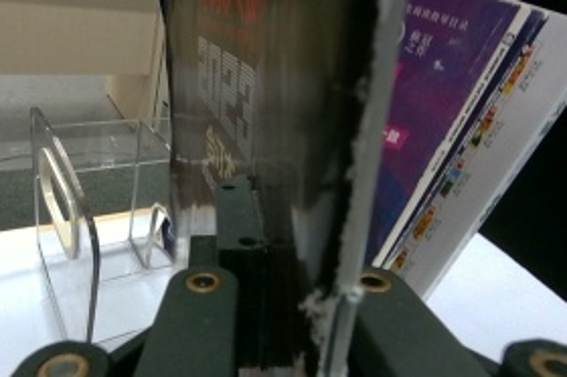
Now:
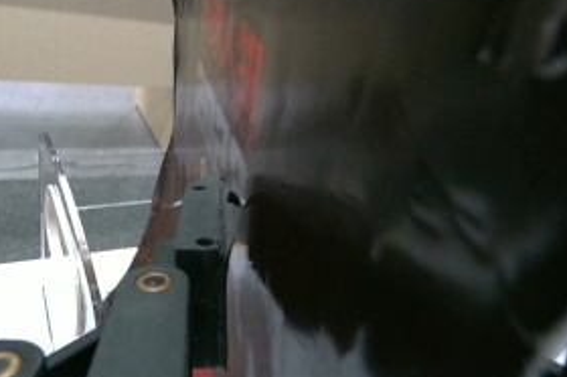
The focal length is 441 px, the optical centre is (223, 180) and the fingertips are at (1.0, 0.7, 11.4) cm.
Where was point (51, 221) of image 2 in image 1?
[48, 185]
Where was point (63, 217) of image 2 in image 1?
[62, 179]
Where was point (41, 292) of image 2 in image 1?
[40, 260]
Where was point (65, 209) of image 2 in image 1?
[63, 170]
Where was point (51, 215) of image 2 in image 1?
[48, 178]
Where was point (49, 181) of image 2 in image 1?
[43, 145]
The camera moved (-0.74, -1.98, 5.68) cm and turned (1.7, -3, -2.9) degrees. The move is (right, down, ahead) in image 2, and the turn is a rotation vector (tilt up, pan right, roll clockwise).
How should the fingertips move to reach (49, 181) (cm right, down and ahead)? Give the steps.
In image 1: (43, 145)
Lens distortion: small
With the camera's turn undone = (43, 145) rotated by (-1.7, 3, 2.9) degrees = (71, 150)
Shift in y = 150 - 181 = -31 px
Pixels from centre = 150 - 180 = -30 px
Depth = (focal length * move down - pixels from centre * move ahead) / shift = (441 * (-1.98) - (-30) * 5.68) / (-31) = (-873.18 - (-170.4)) / (-31) = -702.78 / (-31) = 22.7 cm
Right of the camera = (x - centre x) * depth / focal length = (49 - 223) * 22.7 / 441 = -9.0 cm
Down from the camera = (y - centre y) * depth / focal length = (181 - 180) * 22.7 / 441 = 0.1 cm
Offset = (right, down, depth) - fingertips = (-9.0, 0.1, 22.7) - (1.0, 0.7, 11.4) = (-10.0, -0.6, 11.3) cm
Is that point where the fingertips would close? no
